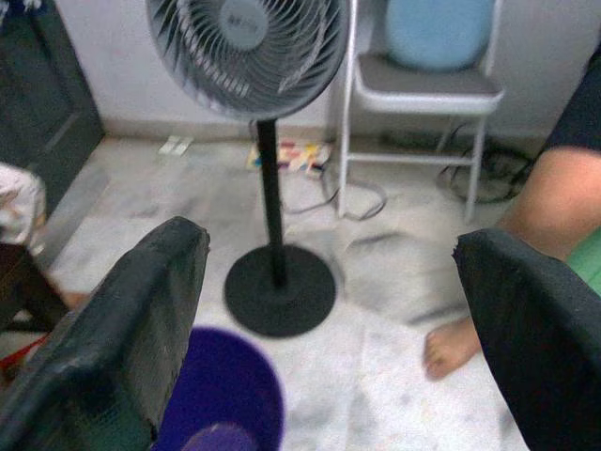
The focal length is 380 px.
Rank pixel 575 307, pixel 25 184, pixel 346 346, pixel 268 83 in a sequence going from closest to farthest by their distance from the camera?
pixel 575 307, pixel 268 83, pixel 25 184, pixel 346 346

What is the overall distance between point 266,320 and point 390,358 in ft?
0.972

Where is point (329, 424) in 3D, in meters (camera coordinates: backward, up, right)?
(-0.773, -0.406, 0.058)

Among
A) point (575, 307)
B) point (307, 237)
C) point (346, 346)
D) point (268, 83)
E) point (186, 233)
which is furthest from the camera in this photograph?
point (307, 237)

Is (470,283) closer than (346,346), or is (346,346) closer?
(470,283)

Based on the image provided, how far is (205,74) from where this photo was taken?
52.2cm

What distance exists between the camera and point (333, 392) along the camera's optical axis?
814 mm

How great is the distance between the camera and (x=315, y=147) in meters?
1.427

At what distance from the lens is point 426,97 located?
935 millimetres

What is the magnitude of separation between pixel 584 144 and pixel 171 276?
0.647 meters

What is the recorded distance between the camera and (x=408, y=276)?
1015 millimetres

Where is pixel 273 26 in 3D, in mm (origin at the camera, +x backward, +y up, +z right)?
(-472, 242, -33)

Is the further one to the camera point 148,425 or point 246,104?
point 246,104

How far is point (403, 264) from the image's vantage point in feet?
3.420

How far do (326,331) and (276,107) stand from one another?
573 mm

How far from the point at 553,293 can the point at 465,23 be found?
1.134 m

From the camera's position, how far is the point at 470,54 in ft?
3.373

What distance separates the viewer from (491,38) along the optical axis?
1.041m

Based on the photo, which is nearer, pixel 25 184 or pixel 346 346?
pixel 25 184

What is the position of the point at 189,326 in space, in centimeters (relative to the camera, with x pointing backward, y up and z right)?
(-9.1, -2.5, -2.6)

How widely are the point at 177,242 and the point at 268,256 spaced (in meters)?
0.962

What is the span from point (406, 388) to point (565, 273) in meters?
0.843

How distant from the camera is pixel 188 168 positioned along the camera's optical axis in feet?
4.432
